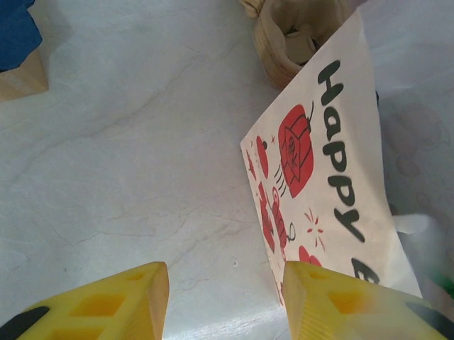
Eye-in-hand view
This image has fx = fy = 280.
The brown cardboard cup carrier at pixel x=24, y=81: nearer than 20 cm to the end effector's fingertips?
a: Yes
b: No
b
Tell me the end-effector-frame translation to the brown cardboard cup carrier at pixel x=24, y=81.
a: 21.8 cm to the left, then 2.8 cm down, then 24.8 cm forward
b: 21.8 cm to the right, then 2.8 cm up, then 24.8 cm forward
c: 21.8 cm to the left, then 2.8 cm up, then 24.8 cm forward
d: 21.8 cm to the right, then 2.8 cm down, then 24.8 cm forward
c
